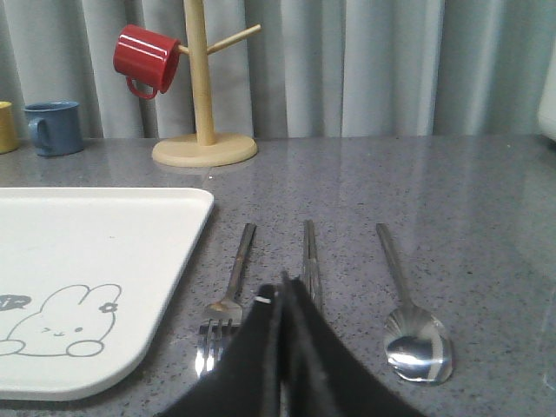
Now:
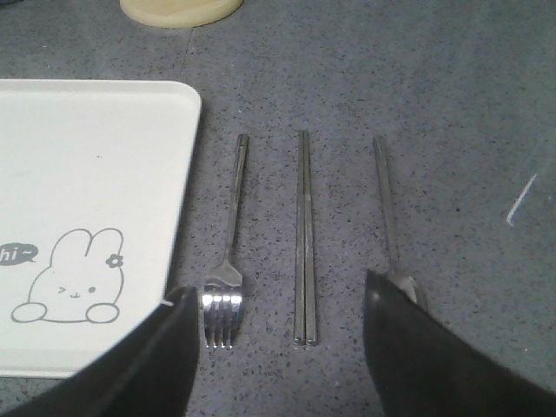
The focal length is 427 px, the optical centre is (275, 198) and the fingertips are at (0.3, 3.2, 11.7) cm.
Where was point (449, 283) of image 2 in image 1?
[473, 327]
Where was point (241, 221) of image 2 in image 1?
[245, 280]
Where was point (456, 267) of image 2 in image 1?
[477, 314]
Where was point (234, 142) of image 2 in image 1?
[241, 229]
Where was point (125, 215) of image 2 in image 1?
[127, 275]
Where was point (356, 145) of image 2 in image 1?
[360, 230]
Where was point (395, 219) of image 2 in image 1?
[405, 278]
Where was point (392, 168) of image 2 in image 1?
[396, 245]
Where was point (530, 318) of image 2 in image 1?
out of view
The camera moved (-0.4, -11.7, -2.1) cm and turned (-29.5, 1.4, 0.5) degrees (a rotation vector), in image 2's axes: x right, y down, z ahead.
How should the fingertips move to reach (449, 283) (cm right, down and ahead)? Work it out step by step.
Match in image 1: (473, 327)
Lens distortion: small
Without the rotation = (473, 327) rotated by (29.5, -1.4, -0.5) degrees = (457, 100)
Parallax in y = 100 - 283 = -183 px
Pixels from centre = 100 - 198 = -98 px
Depth = (focal length * move down - pixels from centre * move ahead) / parallax = (427 * (-11.7) - (-98) * (-2.1)) / (-183) = (-4995.9 - 205.8) / (-183) = -5201.7 / (-183) = 28.4 cm
Right of the camera = (x - centre x) * depth / focal length = (449 - 275) * 28.4 / 427 = 11.6 cm
Down from the camera = (y - centre y) * depth / focal length = (283 - 198) * 28.4 / 427 = 5.7 cm
Offset = (right, down, depth) - fingertips = (11.6, 5.7, 28.4) - (0.3, 3.2, 11.7) = (11.3, 2.5, 16.7) cm
Between the fingers? no
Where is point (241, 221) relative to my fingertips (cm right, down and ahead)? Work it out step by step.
Match in image 1: (245, 280)
Lens distortion: small
Without the rotation = (245, 280) rotated by (29.5, -1.4, -0.5) degrees = (233, 54)
Parallax in y = 54 - 221 = -167 px
Pixels from centre = 54 - 198 = -144 px
Depth = (focal length * move down - pixels from centre * move ahead) / parallax = (427 * (-11.7) - (-144) * (-2.1)) / (-167) = (-4995.9 - 302.4) / (-167) = -5298.3 / (-167) = 31.7 cm
Right of the camera = (x - centre x) * depth / focal length = (241 - 275) * 31.7 / 427 = -2.5 cm
Down from the camera = (y - centre y) * depth / focal length = (221 - 198) * 31.7 / 427 = 1.7 cm
Offset = (right, down, depth) - fingertips = (-2.5, 1.7, 31.7) - (0.3, 3.2, 11.7) = (-2.8, -1.5, 20.0) cm
Between the fingers? no
